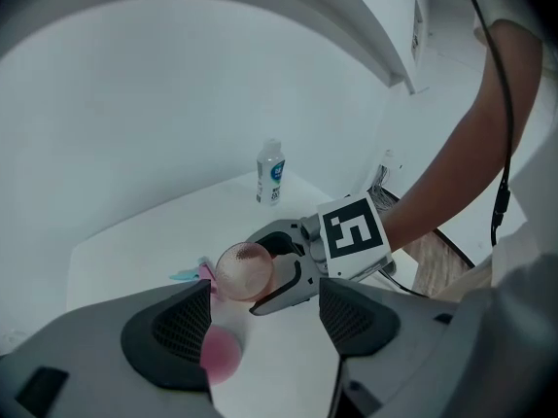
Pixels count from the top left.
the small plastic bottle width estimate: 0.06 m
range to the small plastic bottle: 0.34 m
